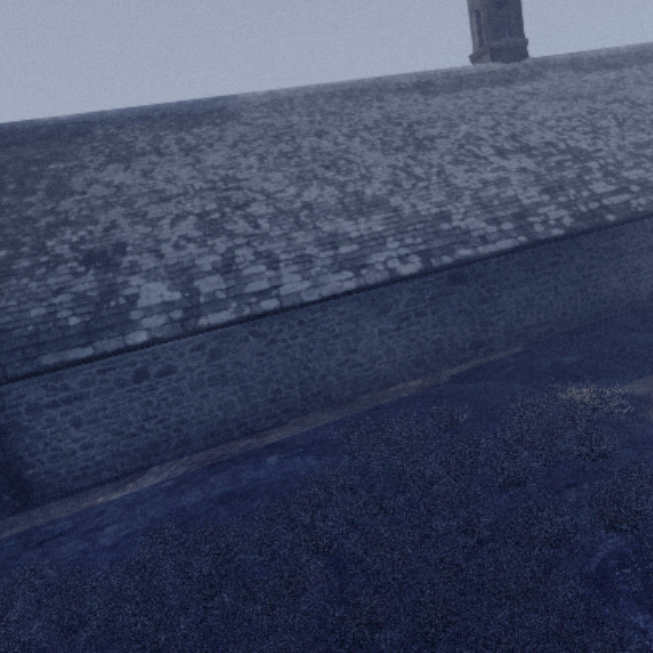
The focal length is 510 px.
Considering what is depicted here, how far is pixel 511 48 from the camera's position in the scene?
67.1 feet

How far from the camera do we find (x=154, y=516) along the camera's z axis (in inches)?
379

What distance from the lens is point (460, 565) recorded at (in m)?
5.94

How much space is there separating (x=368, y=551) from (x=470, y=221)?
1059cm

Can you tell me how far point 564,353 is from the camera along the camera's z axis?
1322cm

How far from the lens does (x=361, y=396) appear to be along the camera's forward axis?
1350 cm

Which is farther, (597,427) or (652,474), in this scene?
(597,427)

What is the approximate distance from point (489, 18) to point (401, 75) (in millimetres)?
4434

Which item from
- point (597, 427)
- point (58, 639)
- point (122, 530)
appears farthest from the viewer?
point (122, 530)

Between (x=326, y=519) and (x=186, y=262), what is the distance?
25.5 feet

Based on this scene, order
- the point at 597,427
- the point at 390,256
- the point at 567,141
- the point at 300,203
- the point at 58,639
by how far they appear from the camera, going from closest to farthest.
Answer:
the point at 58,639
the point at 597,427
the point at 390,256
the point at 300,203
the point at 567,141

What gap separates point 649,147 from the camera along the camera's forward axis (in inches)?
691

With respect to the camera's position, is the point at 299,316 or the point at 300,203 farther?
the point at 300,203

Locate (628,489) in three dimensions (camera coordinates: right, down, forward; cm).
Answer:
(425, 229, 674)

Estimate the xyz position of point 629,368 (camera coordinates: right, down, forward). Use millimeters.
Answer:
(7045, 974, 11309)

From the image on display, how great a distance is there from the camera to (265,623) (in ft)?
19.2

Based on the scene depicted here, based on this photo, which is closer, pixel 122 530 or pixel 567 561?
pixel 567 561

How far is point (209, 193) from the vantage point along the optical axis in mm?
14759

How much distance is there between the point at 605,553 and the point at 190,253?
11.1m

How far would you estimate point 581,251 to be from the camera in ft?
49.0

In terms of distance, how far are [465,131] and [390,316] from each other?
8.10 metres

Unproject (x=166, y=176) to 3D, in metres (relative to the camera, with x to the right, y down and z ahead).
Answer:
(-4.42, -4.15, 15.12)

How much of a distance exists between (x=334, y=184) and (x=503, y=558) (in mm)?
11871
